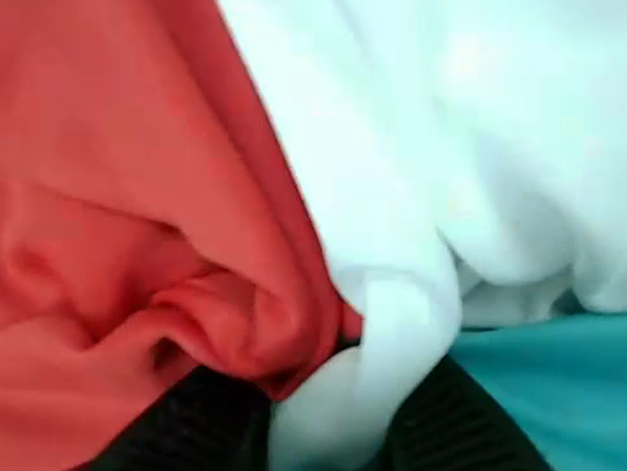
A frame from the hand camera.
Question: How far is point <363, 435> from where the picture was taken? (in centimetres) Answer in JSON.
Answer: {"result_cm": 10.2}

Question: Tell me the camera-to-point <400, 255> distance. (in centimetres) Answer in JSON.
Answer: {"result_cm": 10.0}

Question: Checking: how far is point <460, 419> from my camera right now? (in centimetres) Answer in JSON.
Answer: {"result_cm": 9.4}

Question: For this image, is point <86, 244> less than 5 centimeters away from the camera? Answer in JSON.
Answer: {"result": false}

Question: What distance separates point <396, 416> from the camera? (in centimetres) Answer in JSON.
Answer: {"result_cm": 9.7}

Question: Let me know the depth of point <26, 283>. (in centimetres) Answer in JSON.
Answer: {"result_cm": 11.5}

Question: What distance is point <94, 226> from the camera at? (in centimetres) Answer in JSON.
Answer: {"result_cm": 11.2}

